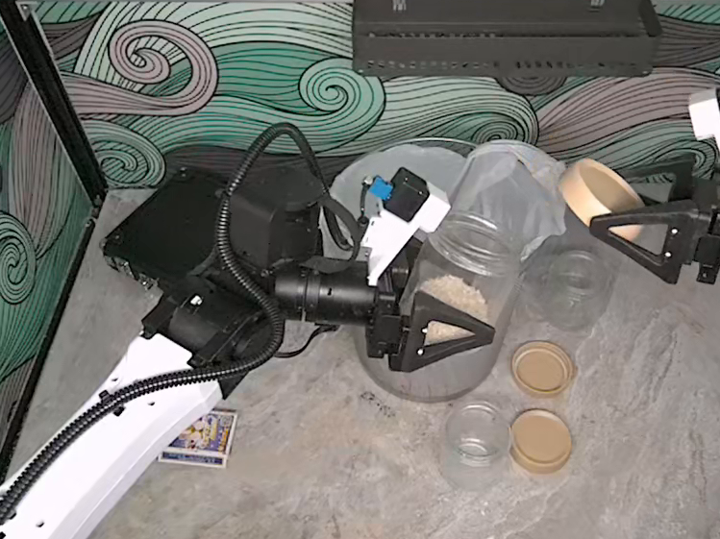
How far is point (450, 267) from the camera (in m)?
0.643
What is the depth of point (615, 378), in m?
1.000
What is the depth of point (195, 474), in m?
0.905
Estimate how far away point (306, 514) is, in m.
0.874
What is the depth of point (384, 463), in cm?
91.7
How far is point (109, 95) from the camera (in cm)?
113.5
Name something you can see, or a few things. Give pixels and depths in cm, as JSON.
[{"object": "clear plastic rice jar", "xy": [576, 287], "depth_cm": 99.5}]
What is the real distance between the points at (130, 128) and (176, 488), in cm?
61.1
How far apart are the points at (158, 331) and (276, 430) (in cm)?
48.4
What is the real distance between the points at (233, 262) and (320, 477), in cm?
47.4
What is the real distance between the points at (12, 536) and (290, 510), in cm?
50.2
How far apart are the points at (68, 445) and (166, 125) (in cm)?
82.4
